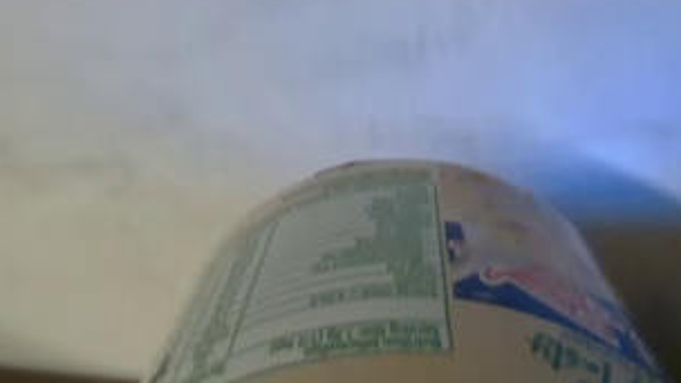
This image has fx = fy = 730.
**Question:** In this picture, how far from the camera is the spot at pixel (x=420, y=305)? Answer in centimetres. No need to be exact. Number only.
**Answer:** 7

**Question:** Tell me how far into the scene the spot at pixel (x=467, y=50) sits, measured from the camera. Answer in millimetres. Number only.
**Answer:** 133

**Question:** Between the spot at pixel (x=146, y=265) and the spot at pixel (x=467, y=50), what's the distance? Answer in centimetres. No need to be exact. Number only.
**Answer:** 15

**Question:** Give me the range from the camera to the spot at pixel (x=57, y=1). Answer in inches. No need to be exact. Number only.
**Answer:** 6

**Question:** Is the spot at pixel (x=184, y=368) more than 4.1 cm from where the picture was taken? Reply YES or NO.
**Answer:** YES

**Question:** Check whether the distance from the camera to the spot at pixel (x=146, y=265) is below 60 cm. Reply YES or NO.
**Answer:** YES

